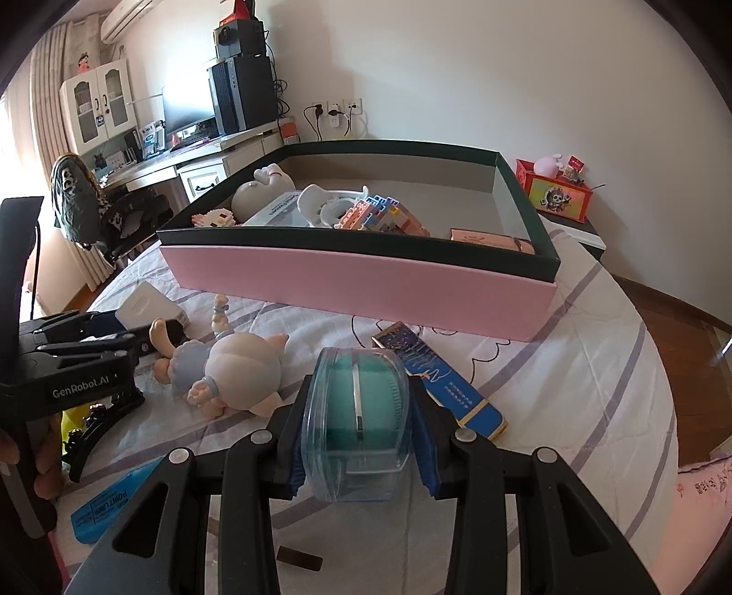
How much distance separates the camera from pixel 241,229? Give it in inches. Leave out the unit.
6.1

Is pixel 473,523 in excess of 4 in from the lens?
no

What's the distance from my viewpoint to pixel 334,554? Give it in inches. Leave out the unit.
3.3

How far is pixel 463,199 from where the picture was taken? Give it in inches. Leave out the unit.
11.3

